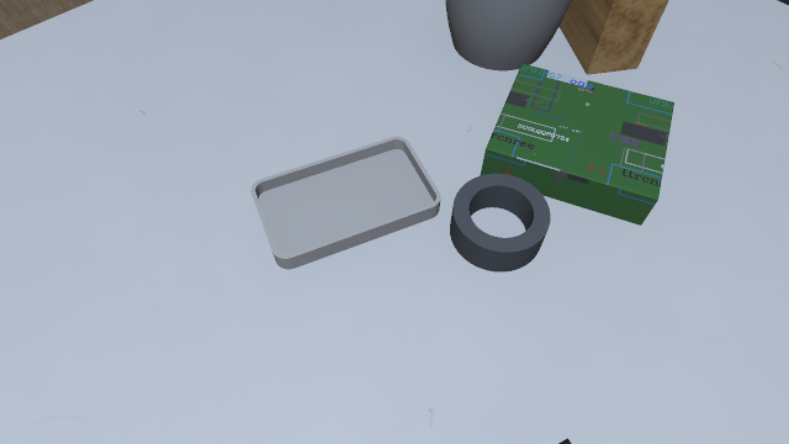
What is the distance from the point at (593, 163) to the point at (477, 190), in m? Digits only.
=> 0.062
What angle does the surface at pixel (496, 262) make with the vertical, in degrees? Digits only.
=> 0
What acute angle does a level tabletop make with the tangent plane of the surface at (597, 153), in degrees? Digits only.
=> 0
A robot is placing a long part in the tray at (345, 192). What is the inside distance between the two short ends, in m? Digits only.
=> 0.087
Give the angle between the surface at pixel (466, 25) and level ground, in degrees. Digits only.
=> 81
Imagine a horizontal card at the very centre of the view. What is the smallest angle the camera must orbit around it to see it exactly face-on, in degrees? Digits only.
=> 35
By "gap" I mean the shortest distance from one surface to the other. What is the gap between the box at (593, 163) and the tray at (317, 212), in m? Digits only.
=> 0.030
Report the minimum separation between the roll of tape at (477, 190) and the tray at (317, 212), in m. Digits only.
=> 0.008
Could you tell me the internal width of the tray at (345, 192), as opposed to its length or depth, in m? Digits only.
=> 0.049
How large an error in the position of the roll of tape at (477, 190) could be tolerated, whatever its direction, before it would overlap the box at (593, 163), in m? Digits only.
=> 0.009
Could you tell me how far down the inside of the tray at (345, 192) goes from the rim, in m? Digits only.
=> 0.008
